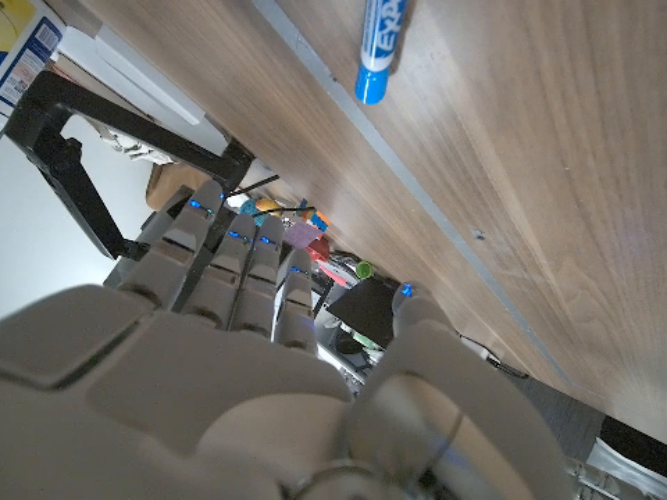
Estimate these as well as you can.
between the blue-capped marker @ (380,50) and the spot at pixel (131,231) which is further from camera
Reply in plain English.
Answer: Between the blue-capped marker @ (380,50) and the spot at pixel (131,231), the greater distance from the camera belongs to the spot at pixel (131,231).
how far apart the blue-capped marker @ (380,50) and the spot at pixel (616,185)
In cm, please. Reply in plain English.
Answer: Measured point to point, the blue-capped marker @ (380,50) and the spot at pixel (616,185) are 13.7 cm apart.
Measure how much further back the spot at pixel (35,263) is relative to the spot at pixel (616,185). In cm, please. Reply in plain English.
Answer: Taking the spot at pixel (616,185) as the reference, the spot at pixel (35,263) is farther away by 140.2 cm.
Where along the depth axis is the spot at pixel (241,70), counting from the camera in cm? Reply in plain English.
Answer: The spot at pixel (241,70) appears at a camera distance of 26.2 cm.
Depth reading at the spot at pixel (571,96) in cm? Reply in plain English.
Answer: The spot at pixel (571,96) has a depth from the camera of 14.1 cm.
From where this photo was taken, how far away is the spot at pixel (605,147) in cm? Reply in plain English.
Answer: The spot at pixel (605,147) is at a depth of 15.5 cm.
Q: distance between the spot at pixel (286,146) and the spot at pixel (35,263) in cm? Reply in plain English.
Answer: A straight line from the spot at pixel (286,146) to the spot at pixel (35,263) would be 200.8 cm long.
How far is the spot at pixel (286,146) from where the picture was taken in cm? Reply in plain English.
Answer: Seen from the camera, the spot at pixel (286,146) lies at a depth of 35.8 cm.
